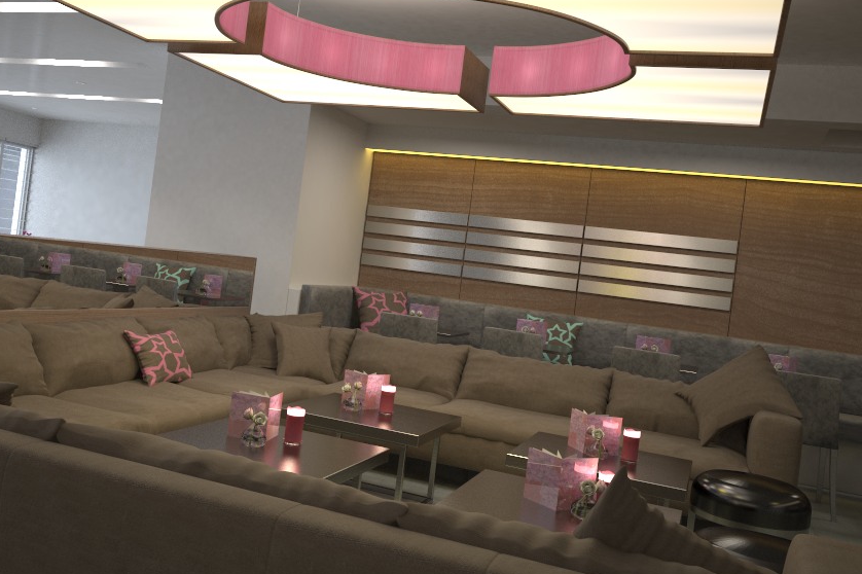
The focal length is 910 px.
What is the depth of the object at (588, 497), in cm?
274.0
